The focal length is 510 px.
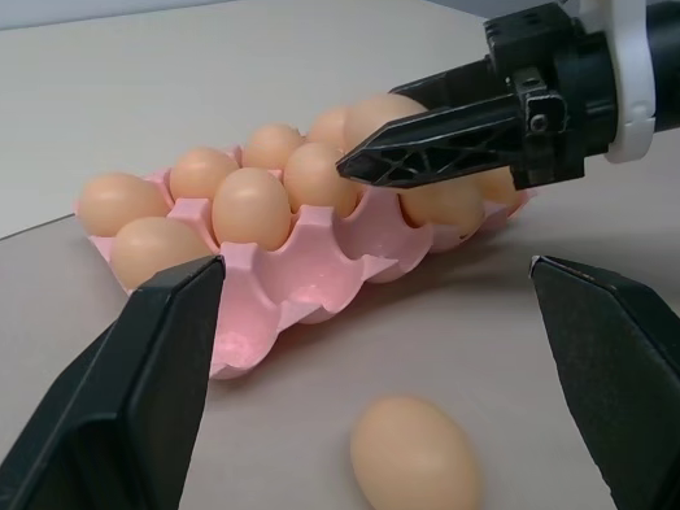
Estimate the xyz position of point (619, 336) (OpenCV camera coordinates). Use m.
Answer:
(0.041, 0.012, 0.076)

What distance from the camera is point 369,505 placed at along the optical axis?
0.177m

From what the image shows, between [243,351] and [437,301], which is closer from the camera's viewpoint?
[243,351]

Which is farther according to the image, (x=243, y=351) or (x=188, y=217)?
(x=188, y=217)

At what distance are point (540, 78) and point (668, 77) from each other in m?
0.043

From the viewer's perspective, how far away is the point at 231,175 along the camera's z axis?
250mm

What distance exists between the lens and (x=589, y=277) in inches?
3.37

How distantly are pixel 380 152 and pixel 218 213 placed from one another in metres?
0.088

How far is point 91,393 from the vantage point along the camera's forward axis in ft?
0.201

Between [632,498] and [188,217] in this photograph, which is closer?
[632,498]

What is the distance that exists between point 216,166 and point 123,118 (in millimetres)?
190

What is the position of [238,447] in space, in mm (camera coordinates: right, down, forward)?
(-38, 72, 191)

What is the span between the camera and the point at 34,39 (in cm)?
55.2

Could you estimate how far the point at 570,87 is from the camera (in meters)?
0.181

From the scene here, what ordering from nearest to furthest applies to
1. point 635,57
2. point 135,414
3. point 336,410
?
1. point 135,414
2. point 635,57
3. point 336,410

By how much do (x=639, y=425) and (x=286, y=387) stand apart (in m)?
0.160

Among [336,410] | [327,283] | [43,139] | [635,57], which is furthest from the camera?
[43,139]

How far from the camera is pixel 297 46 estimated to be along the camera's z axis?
58.4 centimetres

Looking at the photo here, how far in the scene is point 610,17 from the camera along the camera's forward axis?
0.174 metres

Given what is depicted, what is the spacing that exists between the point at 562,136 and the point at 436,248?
0.317 ft

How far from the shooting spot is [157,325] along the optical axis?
0.070 metres

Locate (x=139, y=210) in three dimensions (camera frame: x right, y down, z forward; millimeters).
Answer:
(-98, -21, 245)

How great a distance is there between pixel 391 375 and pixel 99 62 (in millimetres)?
462
